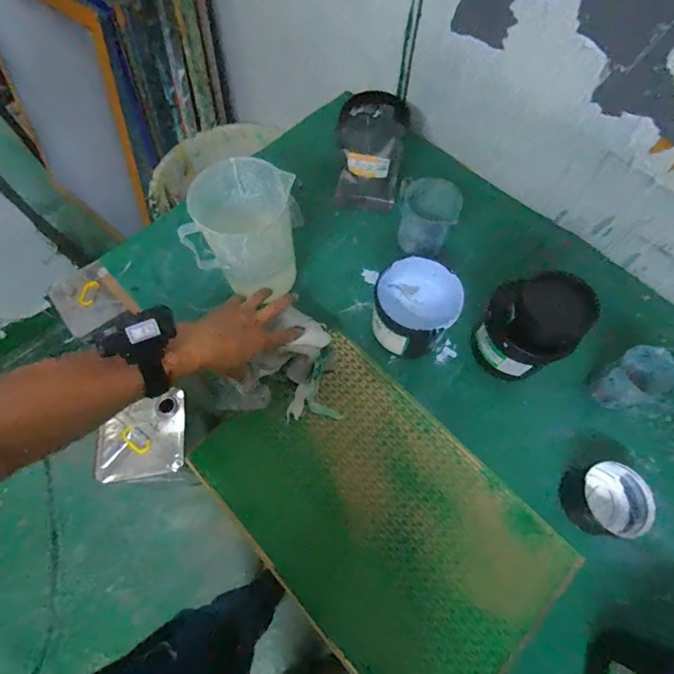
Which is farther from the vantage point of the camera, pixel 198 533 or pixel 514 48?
pixel 198 533

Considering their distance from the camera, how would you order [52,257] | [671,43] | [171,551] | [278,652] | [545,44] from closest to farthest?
1. [671,43]
2. [545,44]
3. [278,652]
4. [171,551]
5. [52,257]

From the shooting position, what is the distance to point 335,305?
0.690 m

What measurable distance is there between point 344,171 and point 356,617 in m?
0.706

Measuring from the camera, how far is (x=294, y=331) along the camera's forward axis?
58.9 centimetres

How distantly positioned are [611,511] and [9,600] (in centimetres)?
155.9

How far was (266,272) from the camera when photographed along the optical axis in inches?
23.07

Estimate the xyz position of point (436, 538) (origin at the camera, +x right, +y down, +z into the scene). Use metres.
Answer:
(0.135, 0.275, 0.531)

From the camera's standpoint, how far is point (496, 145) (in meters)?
0.754

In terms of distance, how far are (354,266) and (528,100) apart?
398 mm

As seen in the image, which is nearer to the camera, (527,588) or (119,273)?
(527,588)

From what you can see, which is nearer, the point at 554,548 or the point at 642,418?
the point at 554,548

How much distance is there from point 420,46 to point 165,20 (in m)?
0.794

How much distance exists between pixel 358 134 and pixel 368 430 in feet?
1.617

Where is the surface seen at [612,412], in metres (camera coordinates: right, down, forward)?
(0.426, 0.117, 0.602)

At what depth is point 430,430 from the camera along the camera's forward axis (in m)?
0.589

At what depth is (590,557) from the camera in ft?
2.101

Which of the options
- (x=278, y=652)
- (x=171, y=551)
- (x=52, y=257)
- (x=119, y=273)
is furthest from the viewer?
(x=52, y=257)

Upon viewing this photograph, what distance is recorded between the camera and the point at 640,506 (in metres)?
0.508

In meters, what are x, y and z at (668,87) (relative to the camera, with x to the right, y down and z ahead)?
(0.431, -0.324, 0.505)

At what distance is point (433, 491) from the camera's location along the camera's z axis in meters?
0.554

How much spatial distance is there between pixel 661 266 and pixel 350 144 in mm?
569

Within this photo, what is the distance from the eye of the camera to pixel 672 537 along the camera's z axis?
0.530 metres
